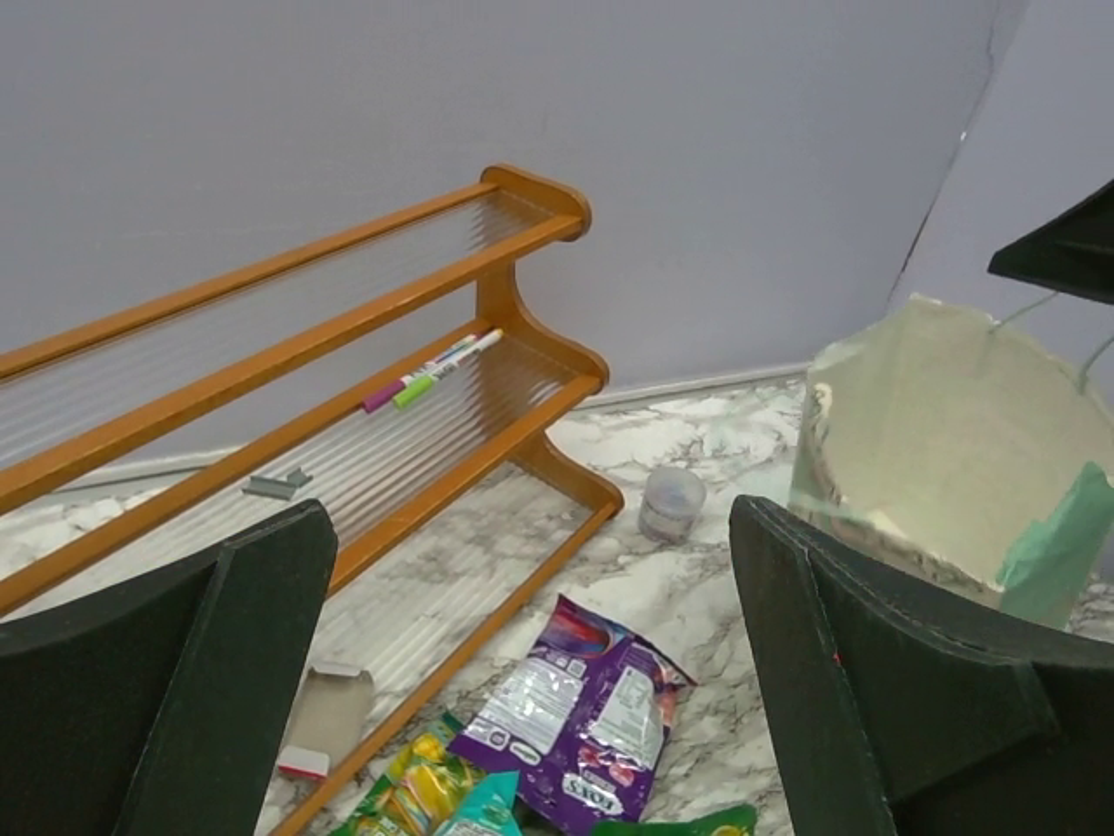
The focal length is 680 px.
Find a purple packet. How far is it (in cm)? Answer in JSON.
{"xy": [583, 716], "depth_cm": 49.5}
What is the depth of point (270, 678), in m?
0.115
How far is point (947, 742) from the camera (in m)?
0.067
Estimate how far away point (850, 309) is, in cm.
93.6
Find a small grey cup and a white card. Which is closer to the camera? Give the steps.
Small grey cup: pixel (672, 502), depth: about 65.4 cm
White card: pixel (322, 718), depth: about 49.6 cm
Compare the depths: 49.6 < 65.4
Closer to the camera: white card
